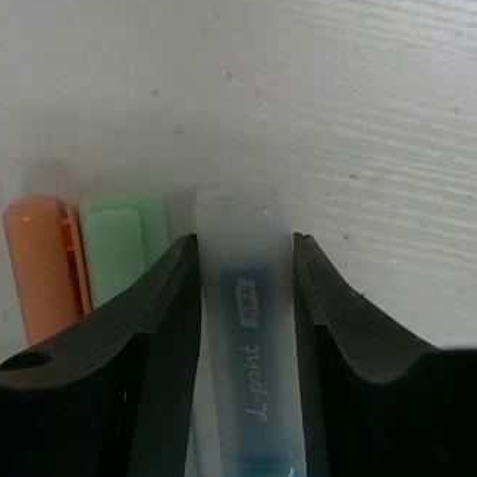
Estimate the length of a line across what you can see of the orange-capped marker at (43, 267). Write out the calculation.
Real size ~ 1.9 cm
Edge pixels: (14, 273), (84, 260)
Size in pixels = sqrt((84 - 14)**2 + (273 - 260)**2) = 71 px
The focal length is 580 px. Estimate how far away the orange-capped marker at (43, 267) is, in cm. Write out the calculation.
Distance from the camera = focal length * real size / size in pixels = 580 * 1.9 / 71 = 15.5 cm
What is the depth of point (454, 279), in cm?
16.6
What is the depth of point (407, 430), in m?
0.040
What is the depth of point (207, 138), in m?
0.165
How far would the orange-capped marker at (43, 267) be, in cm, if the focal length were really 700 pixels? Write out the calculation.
Distance from the camera = focal length * real size / size in pixels = 700 * 1.9 / 71 = 18.7 cm
